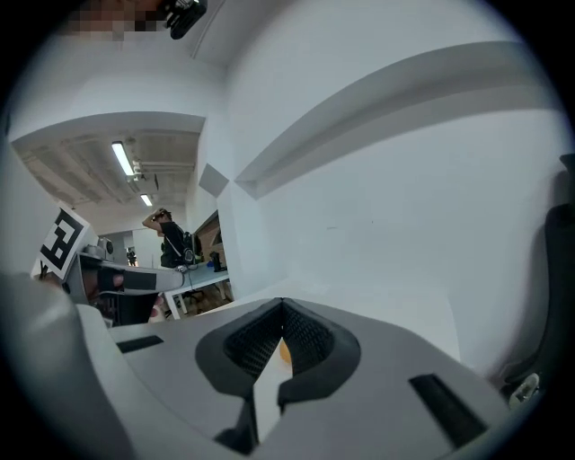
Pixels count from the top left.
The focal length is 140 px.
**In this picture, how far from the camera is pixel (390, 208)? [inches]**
Roughly 16.1 in from the viewpoint.

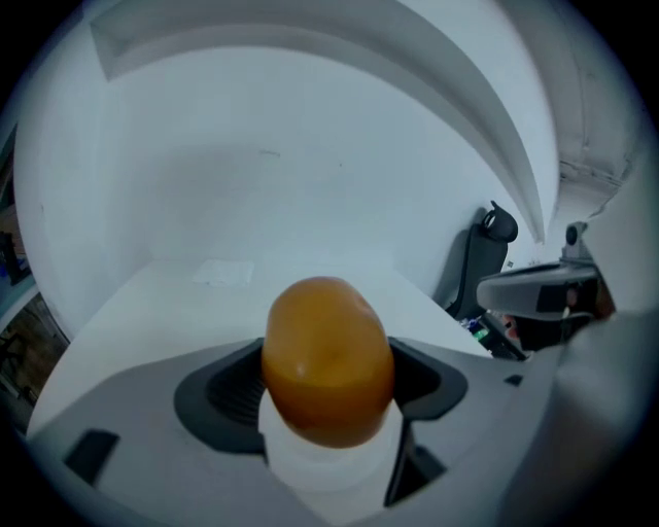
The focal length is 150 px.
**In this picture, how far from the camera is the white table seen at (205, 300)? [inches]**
Roughly 10.0 in from the viewpoint.

